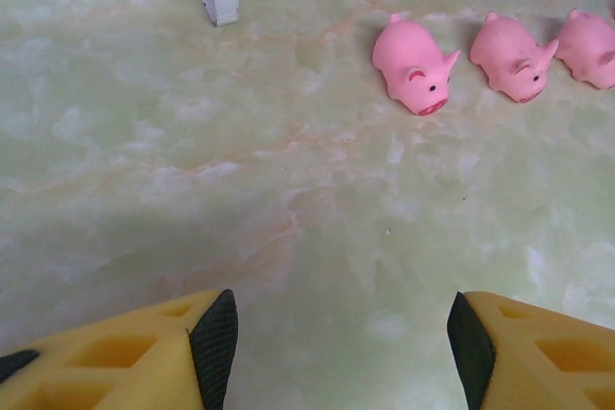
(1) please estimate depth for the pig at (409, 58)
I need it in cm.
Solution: 19.6 centimetres
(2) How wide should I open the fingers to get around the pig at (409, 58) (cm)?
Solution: 4.2 centimetres
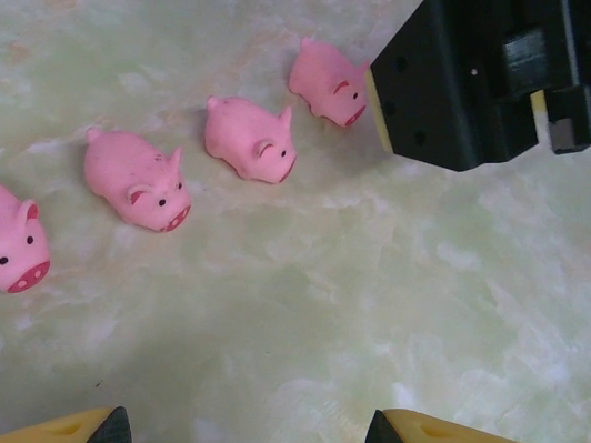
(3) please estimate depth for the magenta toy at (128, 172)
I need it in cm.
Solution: 17.2 centimetres
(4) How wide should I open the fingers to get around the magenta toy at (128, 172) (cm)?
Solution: 4.4 centimetres
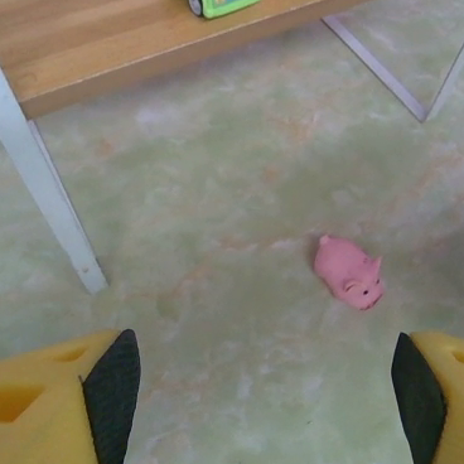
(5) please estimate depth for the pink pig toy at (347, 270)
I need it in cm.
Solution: 29.8 centimetres
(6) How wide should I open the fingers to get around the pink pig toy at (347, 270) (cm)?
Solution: 4.5 centimetres
